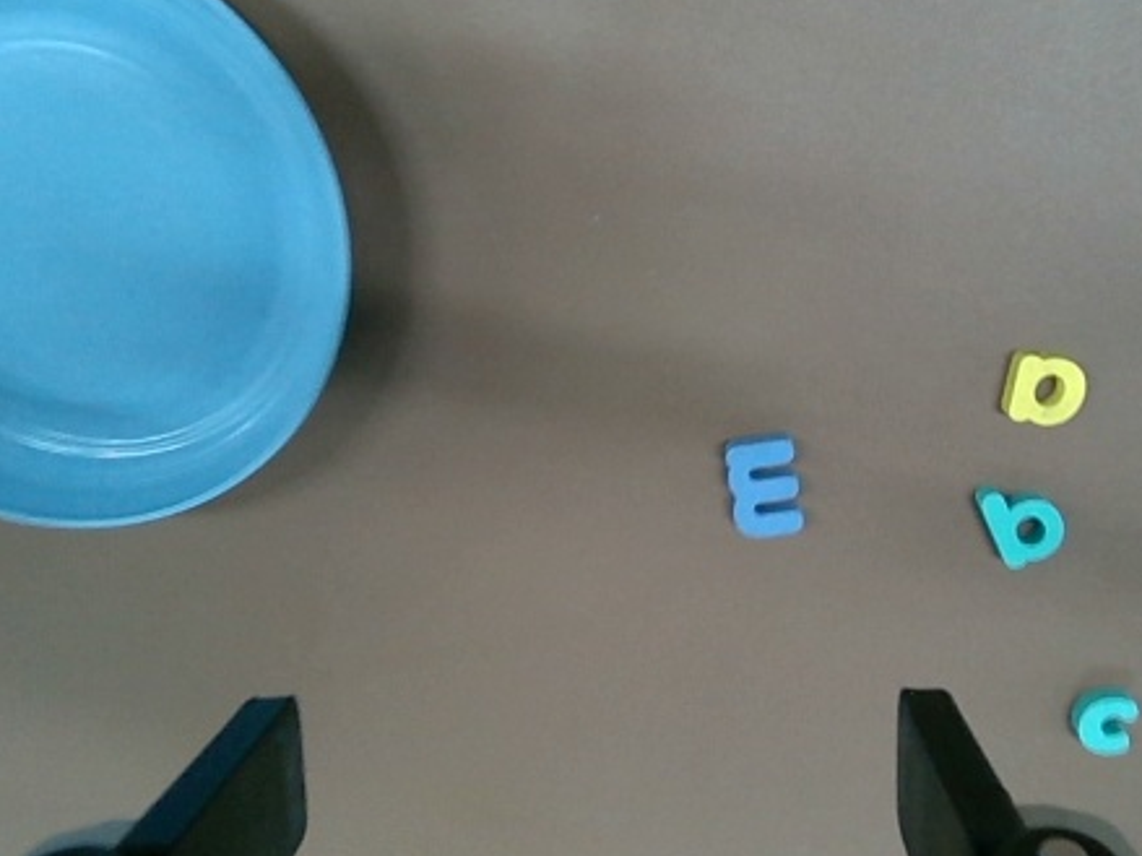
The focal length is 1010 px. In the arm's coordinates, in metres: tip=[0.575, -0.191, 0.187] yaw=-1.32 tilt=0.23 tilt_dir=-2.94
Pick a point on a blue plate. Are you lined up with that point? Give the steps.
Blue plate: at (92, 235)
Going straight down, the gripper lands at: (643, 340)
Offset right in the picture: about -0.182 m
Offset up in the picture: about 0.040 m
Picture right, in the arm's axes = (cos(yaw), sin(yaw)) = (cos(-1.32), sin(-1.32)) = (0.248, -0.969)
Picture up, in the arm's axes = (-sin(yaw), cos(yaw)) = (0.969, 0.248)
Move = offset right * picture right + offset up * picture up = -0.182 * (0.248, -0.969) + 0.040 * (0.969, 0.248) = (-0.006, 0.186) m
Target = tip + move = (0.575, -0.191) + (-0.006, 0.186) = (0.569, -0.005) m
Distance to move = sqrt((-0.006)^2 + 0.186^2) = 0.186 m
Lined up (within 0.02 m)? 0.186 >= 0.02, so no
